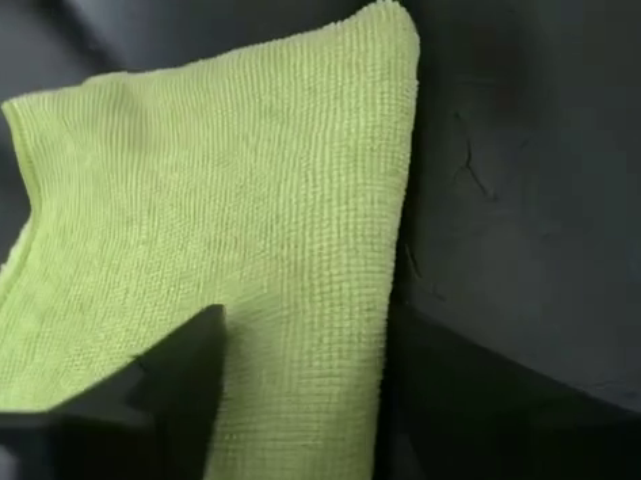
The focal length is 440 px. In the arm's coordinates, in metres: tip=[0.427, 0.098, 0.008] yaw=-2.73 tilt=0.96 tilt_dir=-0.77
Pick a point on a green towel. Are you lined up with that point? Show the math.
Green towel: pixel (213, 168)
Where the gripper would land if lowered vertically: (312, 329)
Error right in the image: about -0.037 m
Error up in the image: about 0.067 m
Image right, in the arm's axes = (cos(yaw), sin(yaw)) = (cos(-2.73), sin(-2.73)) = (-0.916, -0.400)
Image up, in the arm's axes = (-sin(yaw), cos(yaw)) = (0.400, -0.916)
Move = error right * image right + error up * image up = -0.037 * (-0.916, -0.400) + 0.067 * (0.400, -0.916) = (0.061, -0.047) m
Goal = tip + move = (0.427, 0.098) + (0.061, -0.047) = (0.488, 0.051) m
Distance to move = sqrt(0.061^2 + (-0.047)^2) = 0.077 m
Lined up (within 0.02 m)? 0.077 >= 0.02, so no
